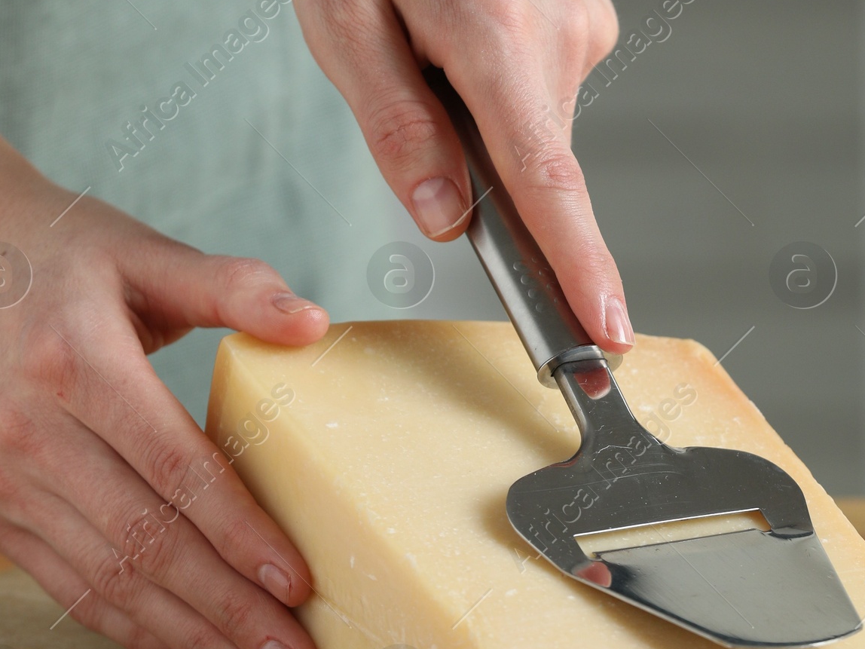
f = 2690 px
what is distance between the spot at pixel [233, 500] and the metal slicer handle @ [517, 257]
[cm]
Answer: 8.8
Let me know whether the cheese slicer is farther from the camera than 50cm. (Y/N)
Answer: Y
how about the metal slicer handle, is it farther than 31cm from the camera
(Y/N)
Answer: Y
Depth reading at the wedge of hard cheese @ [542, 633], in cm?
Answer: 58.9
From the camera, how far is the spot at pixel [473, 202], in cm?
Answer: 65.9
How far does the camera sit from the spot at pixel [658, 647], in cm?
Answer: 59.0
